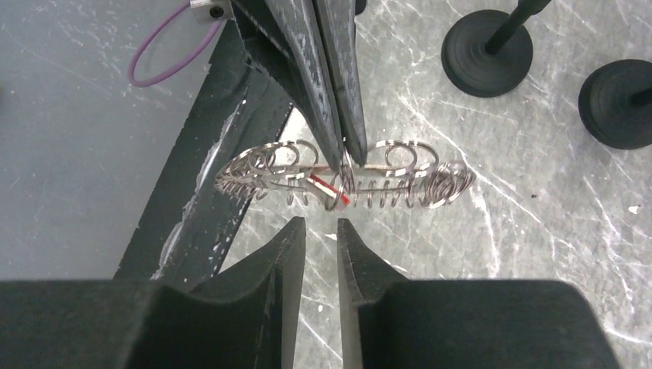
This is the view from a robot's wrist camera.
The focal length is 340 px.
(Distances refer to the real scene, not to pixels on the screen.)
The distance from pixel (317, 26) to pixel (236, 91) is thirty-six centimetres.
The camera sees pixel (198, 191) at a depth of forty-three centimetres.
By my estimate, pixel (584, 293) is thirty-nine centimetres from the camera.
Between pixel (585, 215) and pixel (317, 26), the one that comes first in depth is pixel (317, 26).
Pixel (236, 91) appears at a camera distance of forty-four centimetres.
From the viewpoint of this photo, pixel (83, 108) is forty-five centimetres away.
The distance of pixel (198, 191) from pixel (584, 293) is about forty-nine centimetres.
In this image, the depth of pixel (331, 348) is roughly forty-one centimetres.
